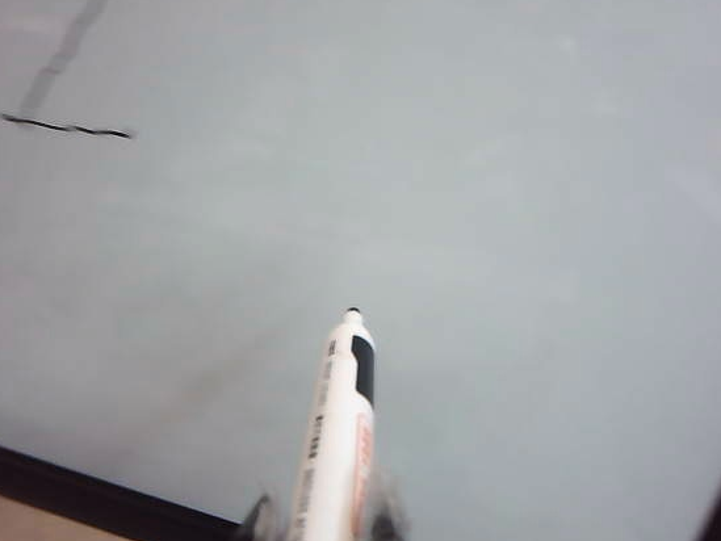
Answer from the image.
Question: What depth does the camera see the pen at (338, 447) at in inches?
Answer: About 4.4 inches from the camera.

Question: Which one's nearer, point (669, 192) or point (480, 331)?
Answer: Point (669, 192), I think.

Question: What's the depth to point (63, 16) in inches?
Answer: Close to 13.4 inches.

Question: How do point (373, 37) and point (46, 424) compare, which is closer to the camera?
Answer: Pretty sure it's point (373, 37).

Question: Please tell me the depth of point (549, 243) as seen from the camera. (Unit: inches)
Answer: Close to 11.9 inches.

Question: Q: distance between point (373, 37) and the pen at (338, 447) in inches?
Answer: Best guess: 9.4 inches.

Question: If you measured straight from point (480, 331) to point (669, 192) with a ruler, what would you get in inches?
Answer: roughly 4.6 inches

